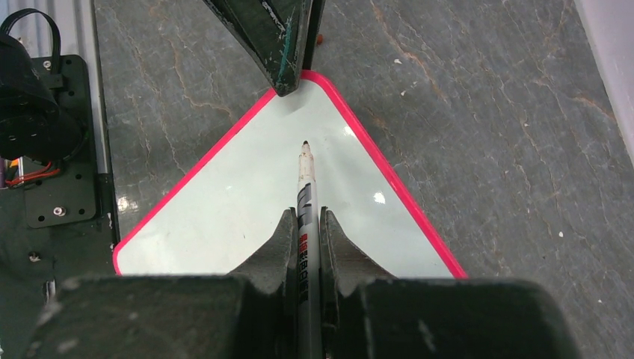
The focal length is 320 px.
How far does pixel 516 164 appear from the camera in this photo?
44.5cm

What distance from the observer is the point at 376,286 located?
0.034m

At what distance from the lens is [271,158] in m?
0.225

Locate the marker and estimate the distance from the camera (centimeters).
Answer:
(305,167), 16.6 centimeters

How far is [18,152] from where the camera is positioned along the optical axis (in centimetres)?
29.0

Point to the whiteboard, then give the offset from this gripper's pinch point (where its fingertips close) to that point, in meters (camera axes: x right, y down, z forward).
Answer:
[225,210], offset (-0.069, 0.007, 0.103)

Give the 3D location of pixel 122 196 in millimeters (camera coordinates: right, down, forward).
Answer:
(-224, 18, 372)

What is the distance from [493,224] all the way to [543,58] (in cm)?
27.0

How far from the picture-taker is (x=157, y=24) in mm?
412

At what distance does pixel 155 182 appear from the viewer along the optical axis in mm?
379

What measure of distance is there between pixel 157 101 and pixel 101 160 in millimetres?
95

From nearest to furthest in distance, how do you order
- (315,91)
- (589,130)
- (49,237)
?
(315,91)
(49,237)
(589,130)

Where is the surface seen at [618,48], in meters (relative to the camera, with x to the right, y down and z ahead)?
(0.470, -0.205, 0.498)

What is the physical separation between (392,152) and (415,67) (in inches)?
5.09

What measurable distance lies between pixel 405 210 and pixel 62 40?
1.492 ft

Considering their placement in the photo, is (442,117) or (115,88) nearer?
(115,88)

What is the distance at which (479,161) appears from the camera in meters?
0.439

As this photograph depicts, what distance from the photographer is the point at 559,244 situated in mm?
433

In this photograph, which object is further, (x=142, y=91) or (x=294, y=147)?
(x=142, y=91)
